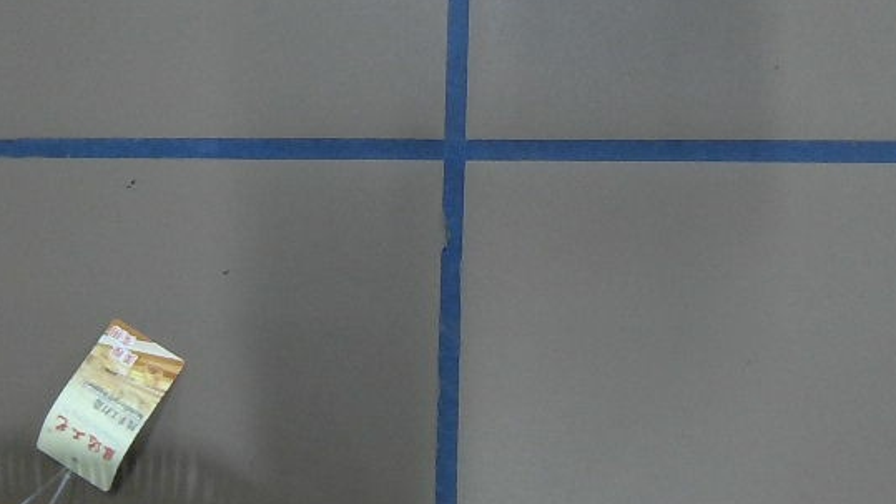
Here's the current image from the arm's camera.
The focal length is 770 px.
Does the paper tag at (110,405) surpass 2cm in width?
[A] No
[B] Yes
[B] Yes
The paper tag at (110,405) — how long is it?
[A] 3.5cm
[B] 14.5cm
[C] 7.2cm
[C] 7.2cm
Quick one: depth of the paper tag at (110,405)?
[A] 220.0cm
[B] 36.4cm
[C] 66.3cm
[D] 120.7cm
[B] 36.4cm
